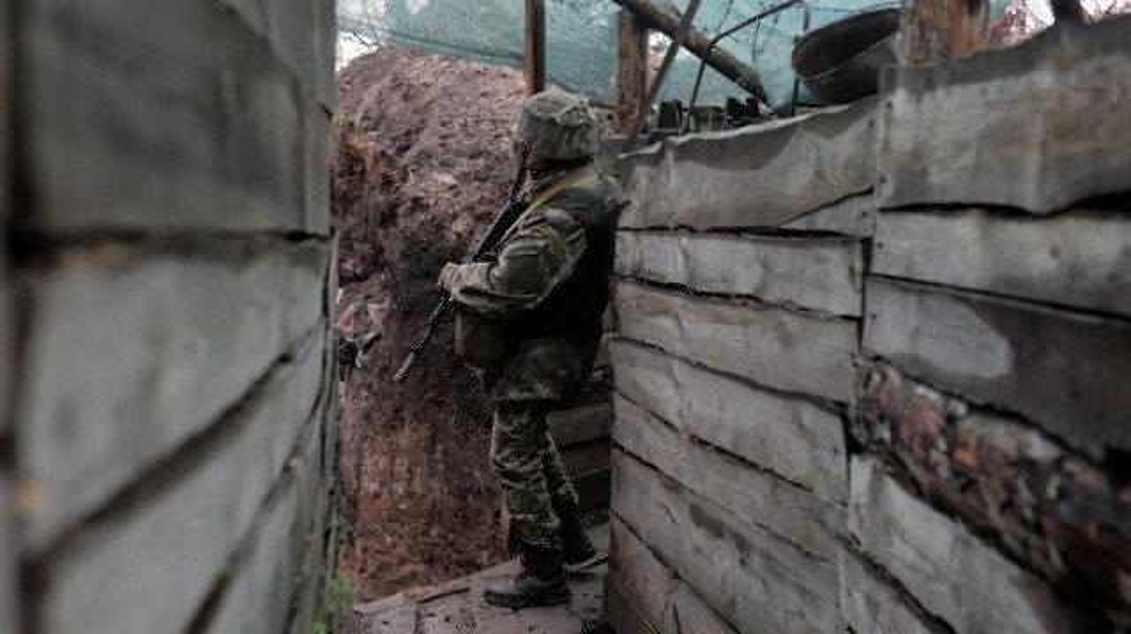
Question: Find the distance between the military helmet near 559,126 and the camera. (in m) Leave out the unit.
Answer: 3.16

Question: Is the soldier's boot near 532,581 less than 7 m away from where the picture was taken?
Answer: Yes.

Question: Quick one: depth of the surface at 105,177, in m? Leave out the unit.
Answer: 1.01

